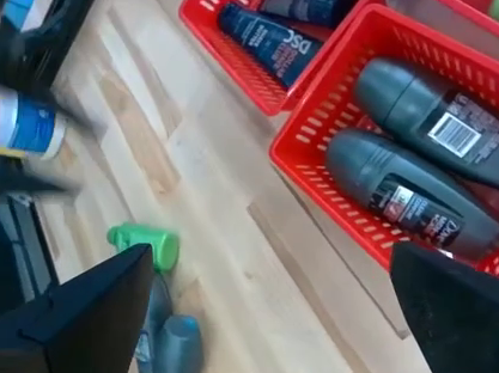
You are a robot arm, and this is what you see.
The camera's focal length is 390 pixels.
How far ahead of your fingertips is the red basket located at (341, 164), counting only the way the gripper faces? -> About 142 mm
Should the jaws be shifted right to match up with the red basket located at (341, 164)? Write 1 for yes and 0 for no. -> 1
